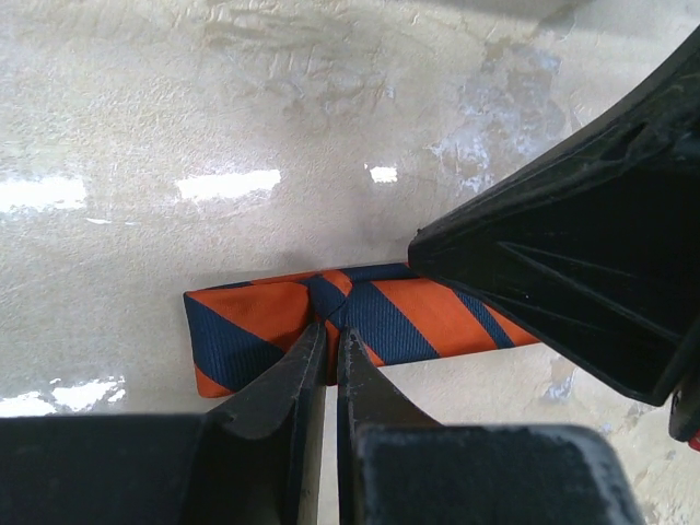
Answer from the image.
[request] Which of the two, pixel 162,83 or pixel 582,242, is further from the camera?
[reply] pixel 162,83
[request] How far is pixel 582,242 located from pixel 473,72? (Unit: cm) Leave out the unit.
[reply] 12.3
[request] How far back from the lens is pixel 666,462? (Unit: cm) Leave out the unit.
[reply] 26.8
[request] How distant is pixel 147,385 from pixel 150,124? (Unit: cm) Leave out the unit.
[reply] 8.8
[request] Depth reading at pixel 473,72? (Unit: cm) Leave out the unit.
[reply] 19.2
[request] Tell me the distance from the camera to pixel 150,124. (Unit: cm) Leave out the unit.
[reply] 14.1
[request] Pixel 162,83 from pixel 72,366, distance? (Unit: cm) Leave out the unit.
[reply] 9.7
[request] Is the camera more than 20 cm away from pixel 72,366? Return a boolean.
[reply] false
